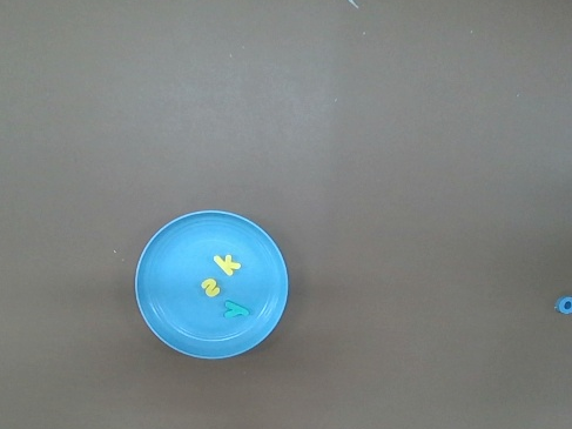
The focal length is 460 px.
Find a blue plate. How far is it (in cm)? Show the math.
Pixel: (176, 277)
Edges: (135, 285), (288, 285)
Apparent size = 288 - 135 = 153 px
Physical size ≈ 19.8 cm
Distance from the camera = focal length * physical size / apparent size = 460 * 19.8 / 153 = 59.5 cm
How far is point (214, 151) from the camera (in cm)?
58.4
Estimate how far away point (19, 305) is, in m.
0.616
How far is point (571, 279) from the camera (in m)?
0.629
